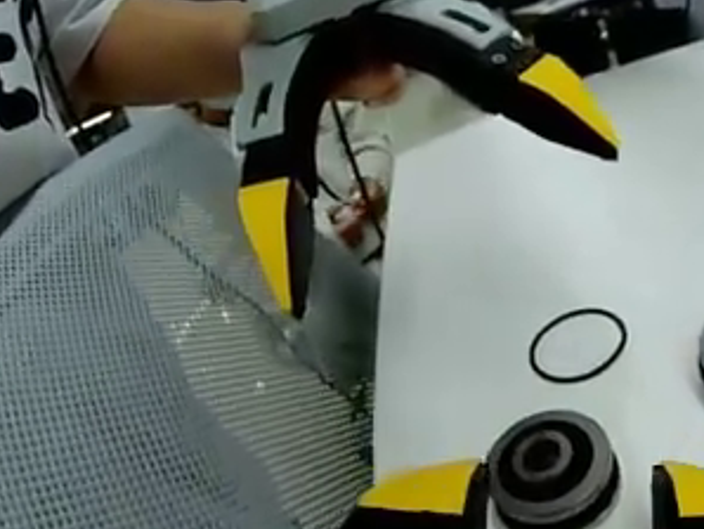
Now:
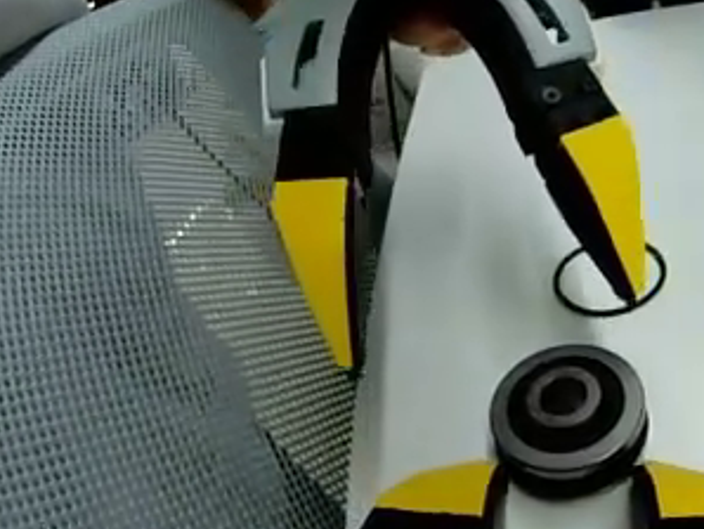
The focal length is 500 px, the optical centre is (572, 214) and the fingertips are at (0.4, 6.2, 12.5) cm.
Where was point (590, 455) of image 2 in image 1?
[567, 501]
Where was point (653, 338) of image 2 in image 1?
[617, 392]
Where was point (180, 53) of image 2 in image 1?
[170, 186]
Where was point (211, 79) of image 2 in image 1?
[201, 205]
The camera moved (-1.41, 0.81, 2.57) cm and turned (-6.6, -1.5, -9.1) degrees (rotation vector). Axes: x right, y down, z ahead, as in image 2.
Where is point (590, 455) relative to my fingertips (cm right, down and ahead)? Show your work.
Same point in image 1: (567, 501)
Lens distortion: too large to triangulate
Depth: about 11.2 cm
Right of the camera: about 0.4 cm
Down from the camera: about 5.9 cm
From the fingertips = (right, down, depth) - fingertips = (0.4, 5.9, 11.2) - (0.4, 6.2, 12.5) = (0.0, -0.3, -1.3) cm
Between the fingers? yes
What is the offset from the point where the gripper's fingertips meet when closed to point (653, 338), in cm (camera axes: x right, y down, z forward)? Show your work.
Same point in image 1: (617, 392)
Lens distortion: small
Corrected for the turn = (617, 392) rotated by (6.6, 1.5, 9.1) degrees = (605, 336)
Shift in x = 605 - 653 = -48 px
Pixels from centre = 605 - 572 = 33 px
Depth = (focal length * move right - pixels from centre * move ahead) / shift = (500 * (-1.41) - 33 * 2.57) / (-48) = (-705 - 84.81) / (-48) = -789.81 / (-48) = 16.5 cm
Right of the camera = (x - centre x) * depth / focal length = (653 - 572) * 16.5 / 500 = 2.7 cm
Down from the camera = (y - centre y) * depth / focal length = (338 - 214) * 16.5 / 500 = 4.1 cm
From the fingertips = (right, down, depth) - fingertips = (2.7, 4.1, 16.5) - (0.4, 6.2, 12.5) = (2.3, -2.1, 4.0) cm
Between the fingers? no
